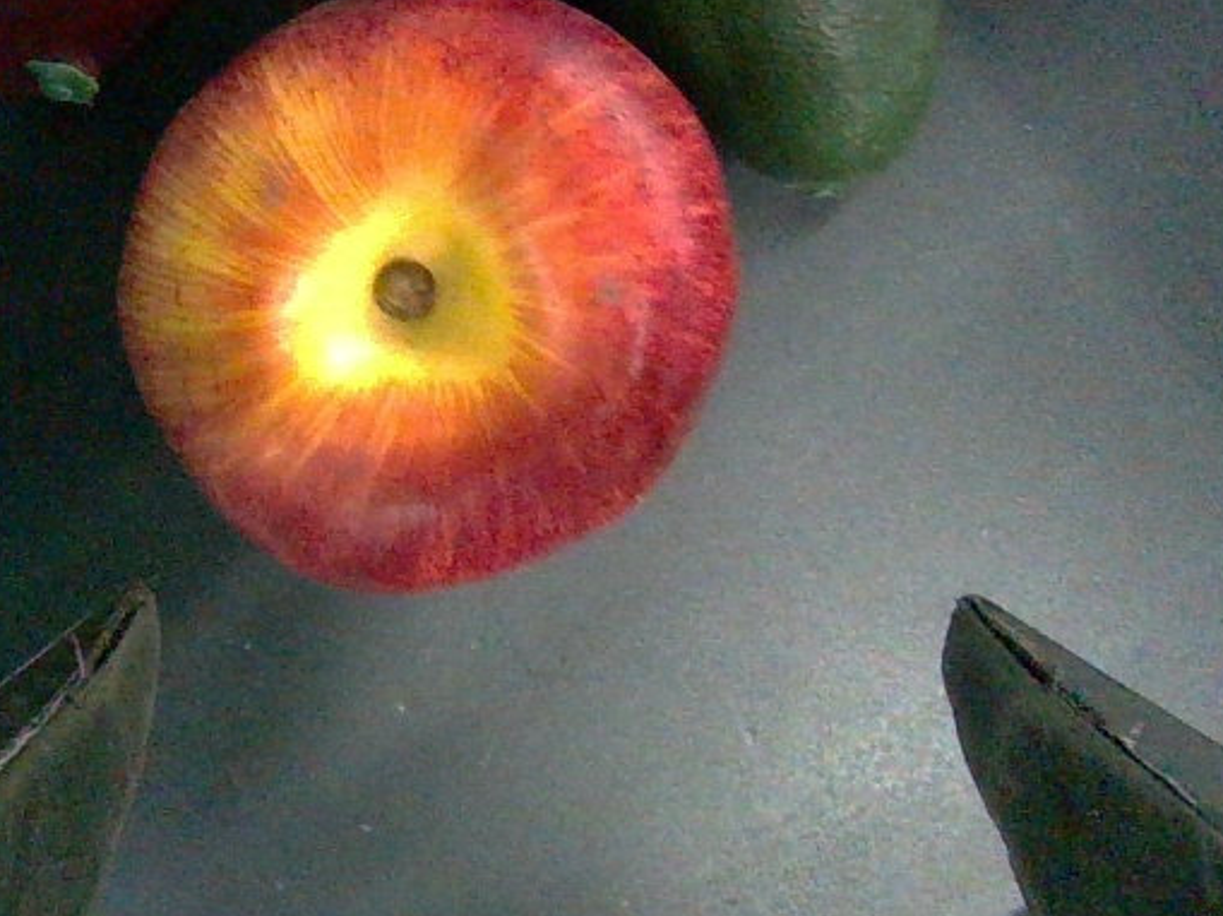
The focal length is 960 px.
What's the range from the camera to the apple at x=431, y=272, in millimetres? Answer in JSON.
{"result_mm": 106}
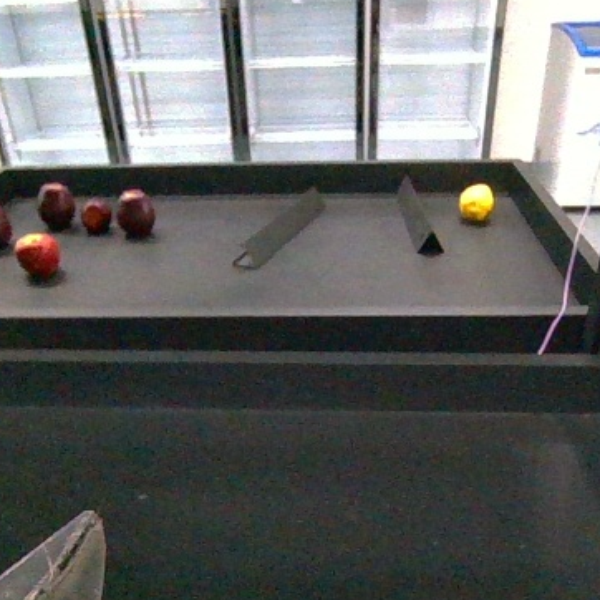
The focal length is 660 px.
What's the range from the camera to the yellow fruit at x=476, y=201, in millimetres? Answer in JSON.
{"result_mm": 1323}
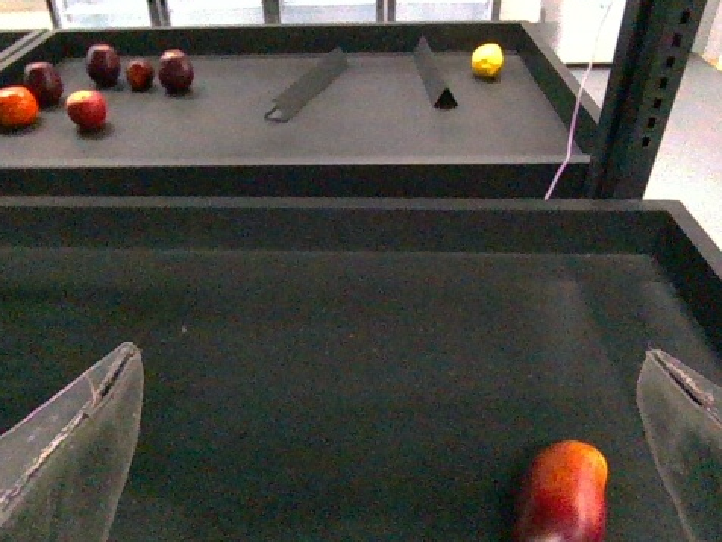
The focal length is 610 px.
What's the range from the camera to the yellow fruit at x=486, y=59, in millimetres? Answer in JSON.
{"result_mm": 1321}
